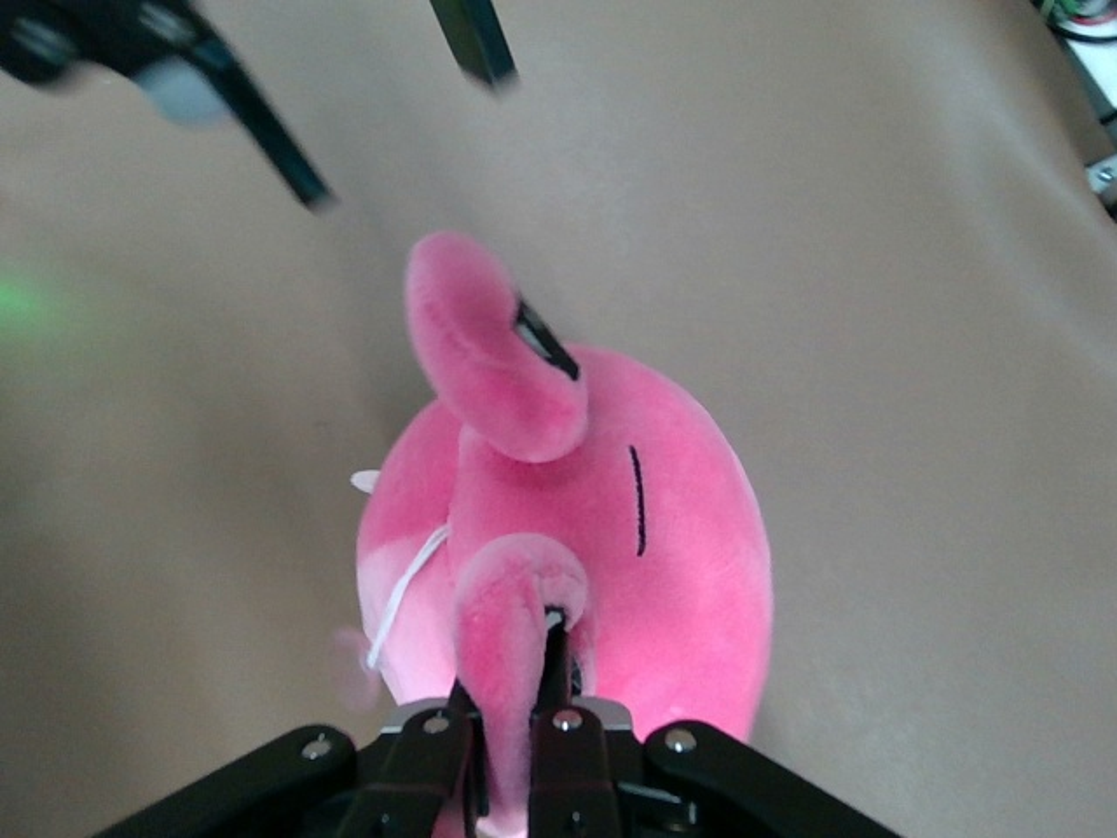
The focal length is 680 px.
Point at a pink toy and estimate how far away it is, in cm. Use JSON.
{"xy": [564, 479], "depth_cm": 17.1}
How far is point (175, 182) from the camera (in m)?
0.657
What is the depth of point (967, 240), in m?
0.526
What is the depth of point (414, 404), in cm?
58.5
